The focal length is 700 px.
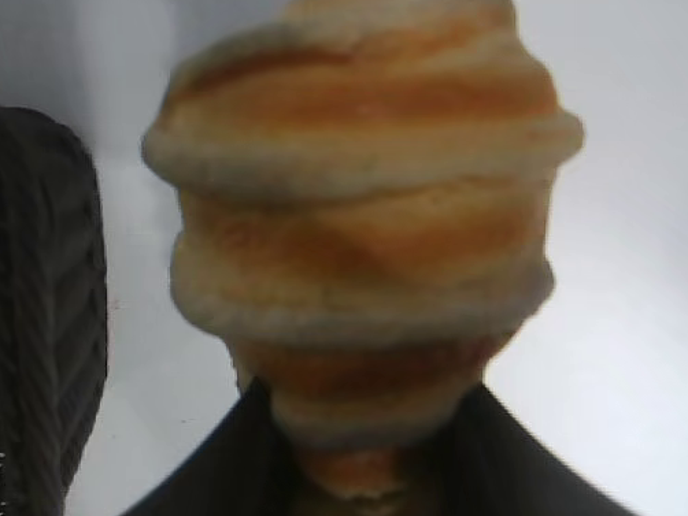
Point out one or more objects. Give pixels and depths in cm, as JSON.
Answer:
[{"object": "long bread", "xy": [367, 189], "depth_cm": 8.0}]

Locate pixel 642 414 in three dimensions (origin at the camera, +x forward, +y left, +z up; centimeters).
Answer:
(30.1, -12.6, -6.6)

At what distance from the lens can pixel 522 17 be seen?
0.271 metres

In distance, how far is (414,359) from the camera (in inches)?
3.36

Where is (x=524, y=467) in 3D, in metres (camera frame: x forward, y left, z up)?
(0.084, -0.021, -0.025)

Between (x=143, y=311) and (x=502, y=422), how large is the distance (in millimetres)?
251

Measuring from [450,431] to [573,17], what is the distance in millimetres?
222

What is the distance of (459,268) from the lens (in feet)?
0.278

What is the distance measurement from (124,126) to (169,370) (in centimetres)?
11.1

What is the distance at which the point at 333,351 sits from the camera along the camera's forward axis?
3.27 inches

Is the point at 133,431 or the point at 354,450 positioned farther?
the point at 133,431

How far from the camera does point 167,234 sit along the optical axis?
31.0 centimetres

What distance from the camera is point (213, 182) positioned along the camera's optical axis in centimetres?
8.5

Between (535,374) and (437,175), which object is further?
(535,374)

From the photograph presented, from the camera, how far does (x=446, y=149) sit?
83 mm

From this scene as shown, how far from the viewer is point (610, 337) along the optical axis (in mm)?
295
